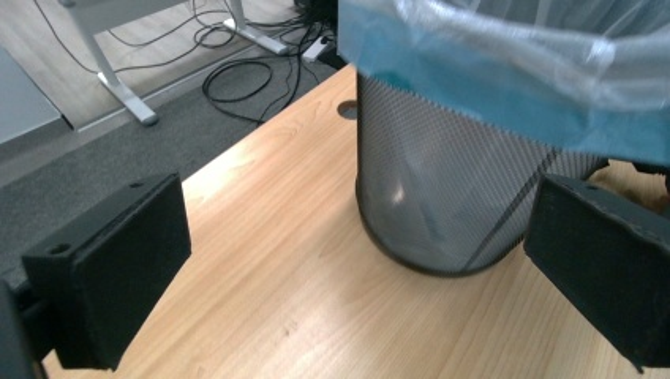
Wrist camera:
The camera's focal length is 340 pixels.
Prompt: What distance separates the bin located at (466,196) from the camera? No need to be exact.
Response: The bin located at (466,196) is at a depth of 26 cm.

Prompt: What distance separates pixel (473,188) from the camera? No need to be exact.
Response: Pixel (473,188) is at a depth of 25 cm.

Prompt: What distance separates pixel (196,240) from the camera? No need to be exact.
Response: Pixel (196,240) is at a depth of 40 cm.

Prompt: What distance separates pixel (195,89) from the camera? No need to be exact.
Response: Pixel (195,89) is at a depth of 163 cm.

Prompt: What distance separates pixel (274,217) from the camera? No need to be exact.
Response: Pixel (274,217) is at a depth of 42 cm.

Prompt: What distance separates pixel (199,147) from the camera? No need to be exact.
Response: Pixel (199,147) is at a depth of 138 cm.

